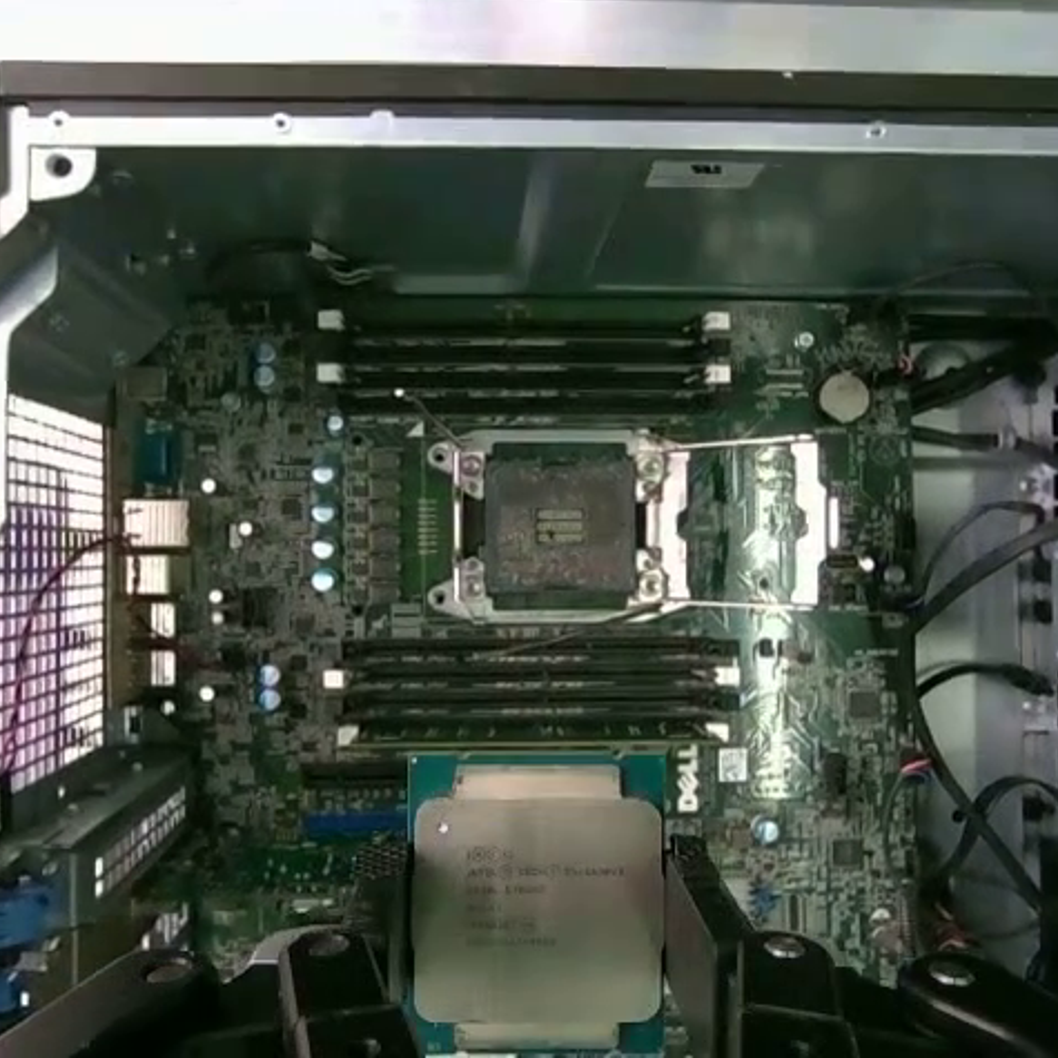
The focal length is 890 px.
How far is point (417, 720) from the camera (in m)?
0.341
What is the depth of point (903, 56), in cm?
37.5
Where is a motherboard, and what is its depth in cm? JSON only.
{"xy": [491, 524], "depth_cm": 34.5}
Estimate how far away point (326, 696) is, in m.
0.339
